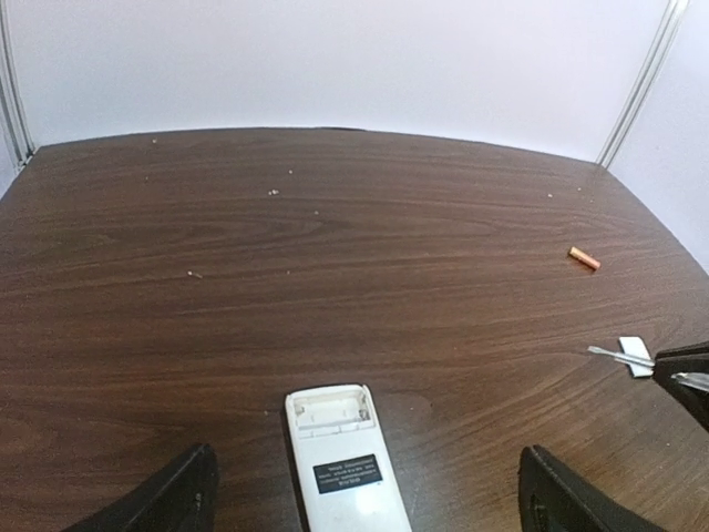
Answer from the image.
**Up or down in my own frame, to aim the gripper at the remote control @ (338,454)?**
Down.

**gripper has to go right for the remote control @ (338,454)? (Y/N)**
N.

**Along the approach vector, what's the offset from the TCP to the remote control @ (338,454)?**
Approximately 0.074 metres.

